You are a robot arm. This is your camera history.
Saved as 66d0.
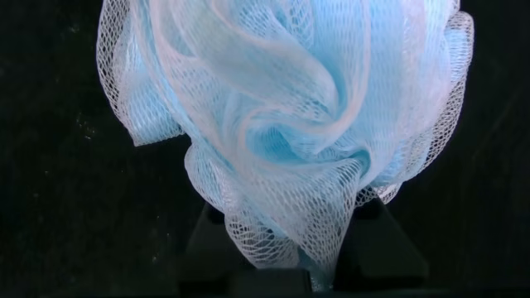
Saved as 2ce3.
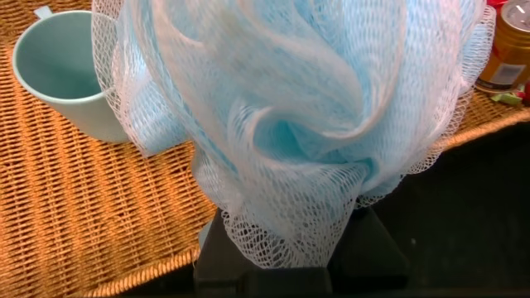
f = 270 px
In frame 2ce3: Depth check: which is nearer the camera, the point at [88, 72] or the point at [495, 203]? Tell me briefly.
It's the point at [88, 72].
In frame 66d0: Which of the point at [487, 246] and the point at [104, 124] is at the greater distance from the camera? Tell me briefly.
The point at [487, 246] is further.
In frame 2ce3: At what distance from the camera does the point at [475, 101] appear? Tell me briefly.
That's 335 millimetres.
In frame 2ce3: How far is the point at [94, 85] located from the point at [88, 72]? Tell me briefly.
I get 18 millimetres.
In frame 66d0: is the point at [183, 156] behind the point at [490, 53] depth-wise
No.
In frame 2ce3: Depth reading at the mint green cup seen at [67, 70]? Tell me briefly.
I'd estimate 223 millimetres.
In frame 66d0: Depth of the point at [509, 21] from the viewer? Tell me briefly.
It's about 178 millimetres away.
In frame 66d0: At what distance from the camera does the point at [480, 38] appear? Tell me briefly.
174 millimetres, roughly.
